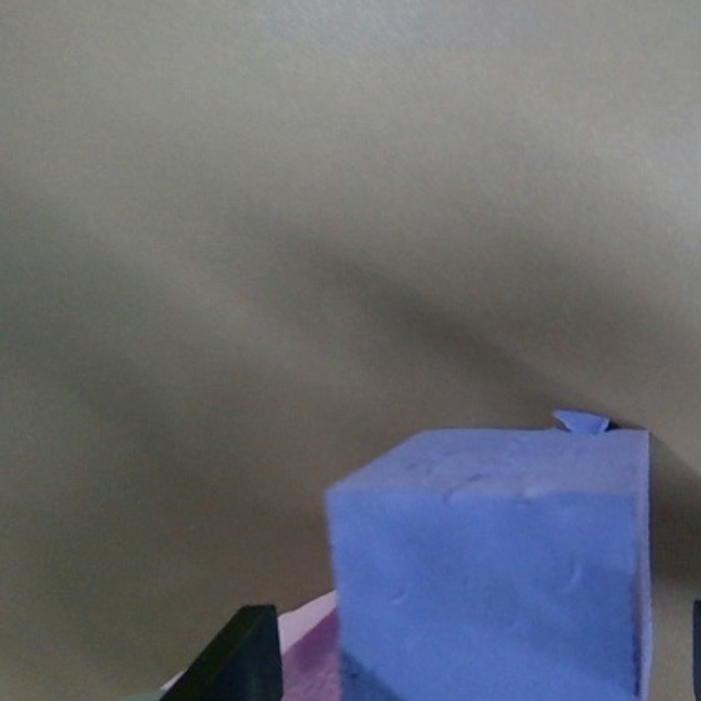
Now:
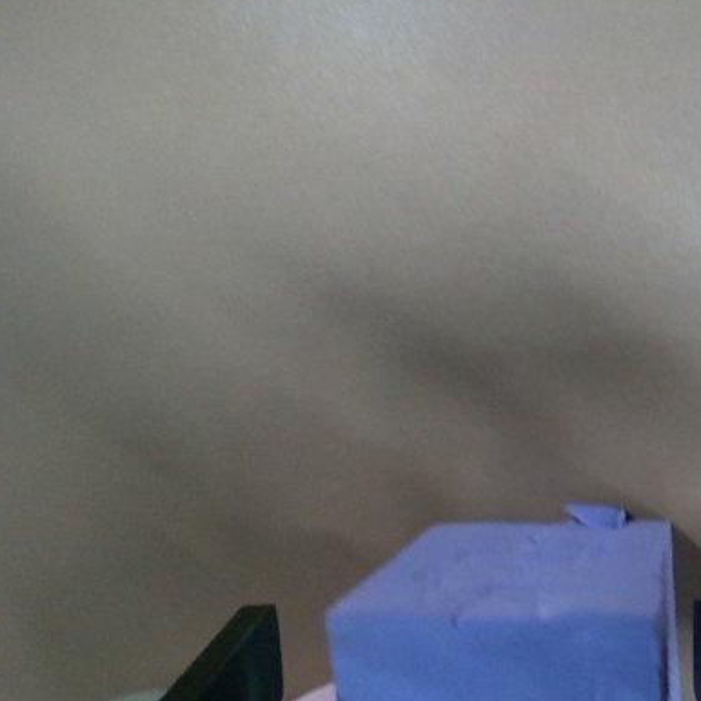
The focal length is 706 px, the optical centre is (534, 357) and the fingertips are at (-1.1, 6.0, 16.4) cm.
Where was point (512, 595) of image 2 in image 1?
[500, 480]
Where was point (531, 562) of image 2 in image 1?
[517, 457]
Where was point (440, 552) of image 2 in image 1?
[431, 450]
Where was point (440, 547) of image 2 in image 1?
[430, 446]
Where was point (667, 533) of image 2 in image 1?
[645, 439]
